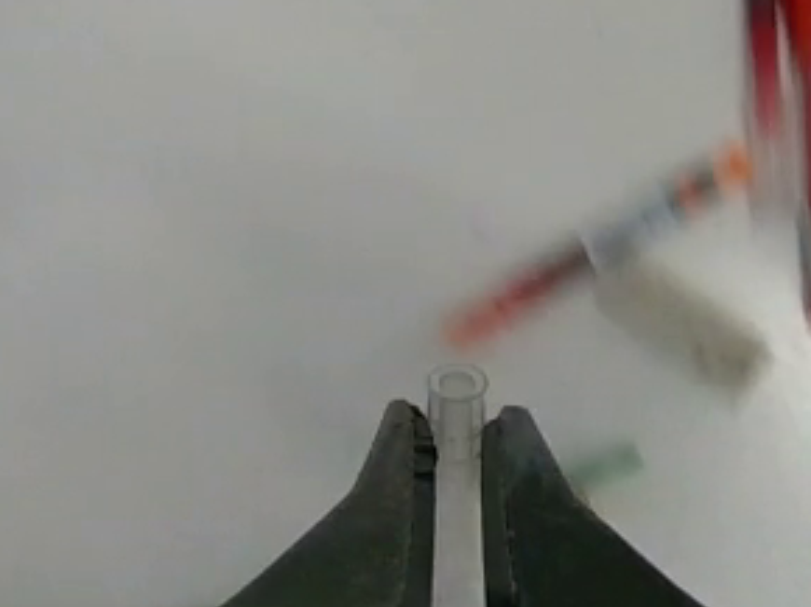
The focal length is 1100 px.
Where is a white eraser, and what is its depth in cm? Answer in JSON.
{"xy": [680, 323], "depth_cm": 34.2}
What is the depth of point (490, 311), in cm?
36.3
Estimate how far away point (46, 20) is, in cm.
40.8
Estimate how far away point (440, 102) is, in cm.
37.4
